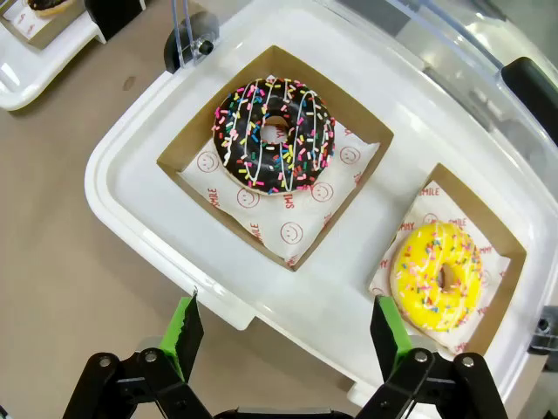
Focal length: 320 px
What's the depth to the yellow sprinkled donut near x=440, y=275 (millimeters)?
About 239 millimeters.
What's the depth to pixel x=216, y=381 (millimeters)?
About 227 millimeters.
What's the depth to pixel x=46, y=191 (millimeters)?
About 231 millimeters.
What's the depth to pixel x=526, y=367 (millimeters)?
About 262 millimeters.
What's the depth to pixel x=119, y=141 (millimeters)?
About 222 millimeters.
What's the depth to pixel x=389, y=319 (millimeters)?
About 114 millimeters.
